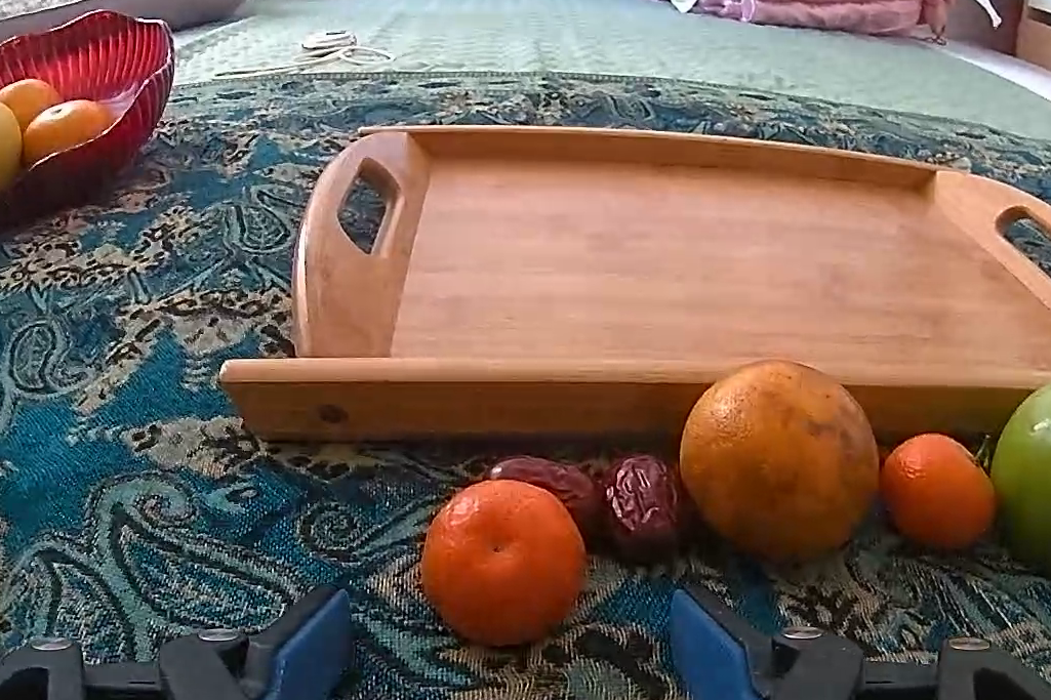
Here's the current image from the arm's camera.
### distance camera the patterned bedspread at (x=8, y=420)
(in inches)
9.0

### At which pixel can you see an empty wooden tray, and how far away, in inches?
(x=717, y=257), 12.5 inches

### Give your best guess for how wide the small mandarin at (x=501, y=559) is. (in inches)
1.4

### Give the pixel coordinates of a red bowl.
(x=109, y=62)

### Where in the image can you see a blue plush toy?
not visible

